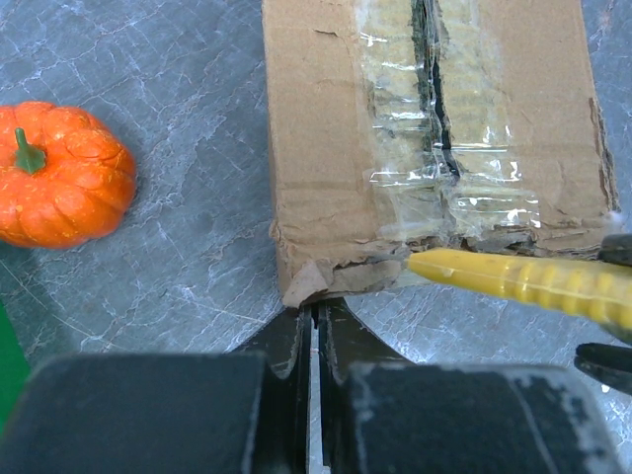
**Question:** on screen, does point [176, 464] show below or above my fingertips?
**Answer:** Below.

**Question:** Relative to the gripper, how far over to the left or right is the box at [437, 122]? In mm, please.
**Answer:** Right 42 millimeters.

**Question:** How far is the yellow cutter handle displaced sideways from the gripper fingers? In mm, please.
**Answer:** Right 45 millimeters.

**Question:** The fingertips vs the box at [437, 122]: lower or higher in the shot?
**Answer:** Lower.

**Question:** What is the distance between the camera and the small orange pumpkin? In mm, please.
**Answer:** Around 189 millimeters.

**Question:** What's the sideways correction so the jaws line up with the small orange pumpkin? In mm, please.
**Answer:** Left 123 millimeters.

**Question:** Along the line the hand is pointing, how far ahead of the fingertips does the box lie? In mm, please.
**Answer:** Around 33 millimeters.

